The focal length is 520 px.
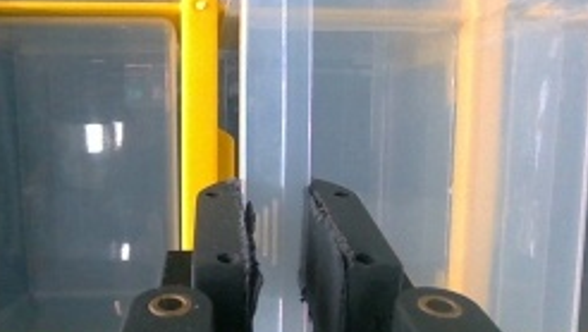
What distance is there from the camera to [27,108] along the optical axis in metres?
0.169

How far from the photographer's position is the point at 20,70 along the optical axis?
166mm

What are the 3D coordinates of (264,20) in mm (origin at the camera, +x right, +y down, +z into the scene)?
(-5, -24, 87)

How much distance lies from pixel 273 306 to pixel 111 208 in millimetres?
111

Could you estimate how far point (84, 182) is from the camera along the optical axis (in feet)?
0.586

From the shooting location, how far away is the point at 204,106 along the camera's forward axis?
0.551 feet

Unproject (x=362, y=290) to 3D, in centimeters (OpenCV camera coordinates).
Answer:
(1.0, 1.8, 7.7)

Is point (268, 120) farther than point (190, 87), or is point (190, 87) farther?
point (190, 87)

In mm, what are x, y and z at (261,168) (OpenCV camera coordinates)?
(-6, 0, 90)

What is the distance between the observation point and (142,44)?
0.559 ft

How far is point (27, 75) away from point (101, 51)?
27 millimetres

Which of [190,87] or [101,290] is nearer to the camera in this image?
[190,87]

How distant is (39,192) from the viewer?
0.176m

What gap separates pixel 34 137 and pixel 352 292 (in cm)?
14.0

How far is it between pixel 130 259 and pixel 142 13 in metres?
0.088

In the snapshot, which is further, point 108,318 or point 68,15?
point 108,318

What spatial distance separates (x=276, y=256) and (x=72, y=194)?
116 millimetres

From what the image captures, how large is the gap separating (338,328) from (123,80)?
0.127 meters

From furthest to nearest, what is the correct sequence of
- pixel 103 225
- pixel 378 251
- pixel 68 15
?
pixel 103 225
pixel 68 15
pixel 378 251

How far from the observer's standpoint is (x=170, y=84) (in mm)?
176

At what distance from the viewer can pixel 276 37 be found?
88mm

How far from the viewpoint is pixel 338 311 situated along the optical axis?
7.8cm

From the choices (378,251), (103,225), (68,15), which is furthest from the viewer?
(103,225)
